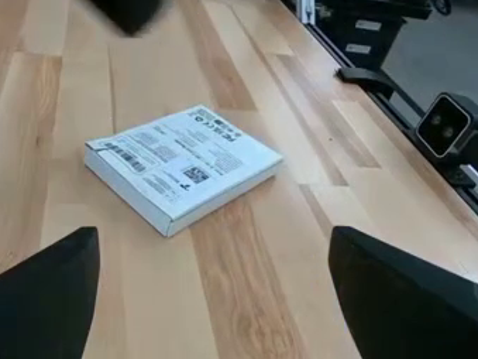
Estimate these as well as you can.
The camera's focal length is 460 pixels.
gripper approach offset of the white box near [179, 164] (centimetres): 21
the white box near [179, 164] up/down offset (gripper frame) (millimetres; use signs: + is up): -55
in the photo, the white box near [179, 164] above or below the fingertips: above
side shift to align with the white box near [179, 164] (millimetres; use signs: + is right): -10
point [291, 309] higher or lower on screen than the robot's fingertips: lower
